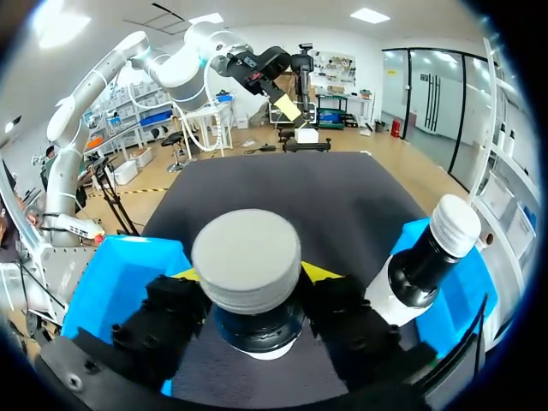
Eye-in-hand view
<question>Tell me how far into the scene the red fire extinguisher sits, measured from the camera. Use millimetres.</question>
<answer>3098 mm, roughly.</answer>
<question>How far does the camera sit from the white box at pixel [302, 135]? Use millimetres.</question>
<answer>Maybe 2286 mm.</answer>
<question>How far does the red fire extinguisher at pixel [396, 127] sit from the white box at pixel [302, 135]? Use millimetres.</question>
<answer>Looks like 2774 mm.</answer>
